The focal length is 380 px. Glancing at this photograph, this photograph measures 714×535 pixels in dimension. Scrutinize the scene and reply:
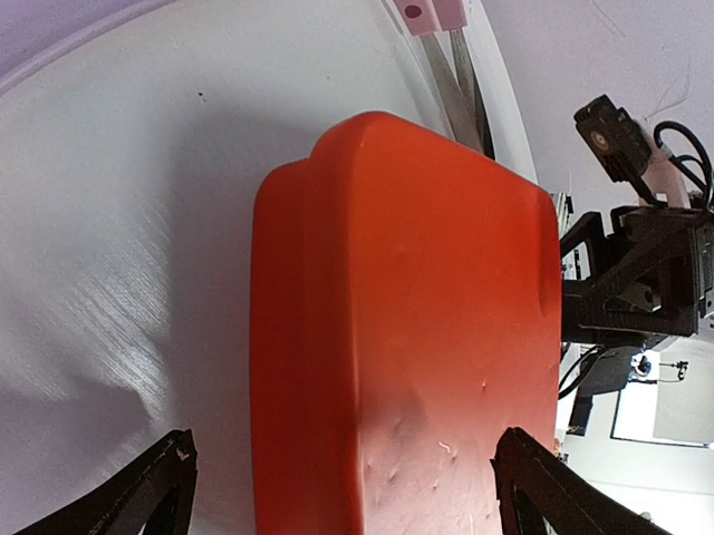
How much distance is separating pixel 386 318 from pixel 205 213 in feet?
0.23

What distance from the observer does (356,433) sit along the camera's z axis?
8.6 centimetres

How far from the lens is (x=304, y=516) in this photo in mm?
97

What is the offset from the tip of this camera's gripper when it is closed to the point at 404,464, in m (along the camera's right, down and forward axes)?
(0.017, 0.005, 0.004)

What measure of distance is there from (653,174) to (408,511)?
0.23m

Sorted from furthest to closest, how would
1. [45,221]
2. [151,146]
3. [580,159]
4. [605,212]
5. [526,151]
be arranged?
[605,212] > [580,159] > [526,151] > [151,146] > [45,221]

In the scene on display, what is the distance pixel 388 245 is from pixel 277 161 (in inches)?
2.65

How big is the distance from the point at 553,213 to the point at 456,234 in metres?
0.11

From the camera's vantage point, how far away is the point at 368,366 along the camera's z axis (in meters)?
0.09

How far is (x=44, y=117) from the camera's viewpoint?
7.7 cm

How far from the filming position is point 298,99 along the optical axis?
5.85 inches

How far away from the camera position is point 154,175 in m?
0.11

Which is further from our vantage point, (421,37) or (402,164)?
(421,37)

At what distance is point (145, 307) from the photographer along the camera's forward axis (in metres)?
0.10

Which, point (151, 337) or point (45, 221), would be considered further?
point (151, 337)

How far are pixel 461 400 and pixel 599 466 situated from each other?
4.95m

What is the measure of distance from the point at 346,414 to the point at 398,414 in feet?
0.06

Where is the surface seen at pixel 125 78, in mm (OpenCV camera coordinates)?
(-69, -57, 95)

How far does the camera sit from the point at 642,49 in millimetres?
294

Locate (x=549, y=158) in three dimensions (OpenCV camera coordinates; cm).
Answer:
(27.7, -13.9, 45.5)

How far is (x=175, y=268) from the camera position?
0.367 feet

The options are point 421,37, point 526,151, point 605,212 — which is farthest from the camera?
point 605,212

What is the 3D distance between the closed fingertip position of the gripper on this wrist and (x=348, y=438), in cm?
1.3

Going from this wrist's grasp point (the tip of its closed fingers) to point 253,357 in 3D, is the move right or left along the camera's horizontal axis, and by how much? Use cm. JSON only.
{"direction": "left", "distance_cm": 3.1}

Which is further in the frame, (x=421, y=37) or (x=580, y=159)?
(x=580, y=159)

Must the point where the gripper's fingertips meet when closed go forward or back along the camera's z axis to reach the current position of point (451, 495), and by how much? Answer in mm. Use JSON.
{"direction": "forward", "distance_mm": 20}

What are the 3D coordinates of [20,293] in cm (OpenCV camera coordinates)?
(-8.7, 0.9, 7.5)
